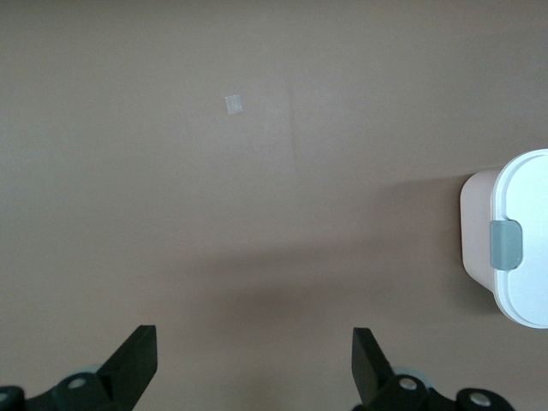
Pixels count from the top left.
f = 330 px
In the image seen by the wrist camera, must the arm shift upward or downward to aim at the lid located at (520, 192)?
Up.
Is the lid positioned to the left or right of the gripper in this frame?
Right.
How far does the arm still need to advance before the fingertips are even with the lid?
0.265 m.
